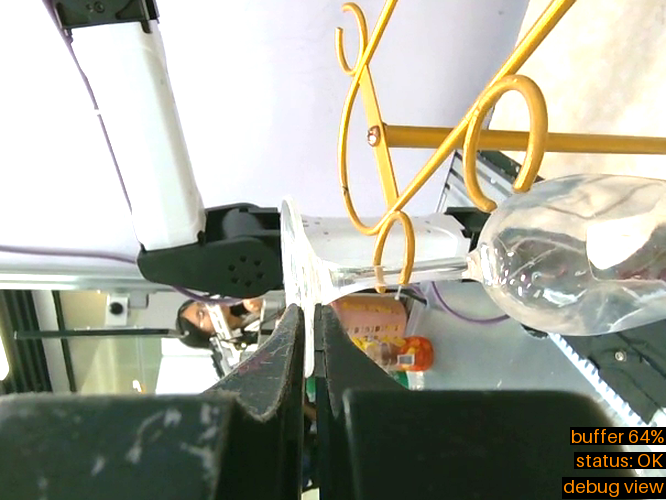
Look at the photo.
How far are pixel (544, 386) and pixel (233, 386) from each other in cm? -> 55.7
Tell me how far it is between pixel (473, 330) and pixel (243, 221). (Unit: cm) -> 44.1
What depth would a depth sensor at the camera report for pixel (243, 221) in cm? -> 42.7
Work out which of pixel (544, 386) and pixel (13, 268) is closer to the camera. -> pixel (544, 386)
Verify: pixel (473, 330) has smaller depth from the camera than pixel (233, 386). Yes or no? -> no
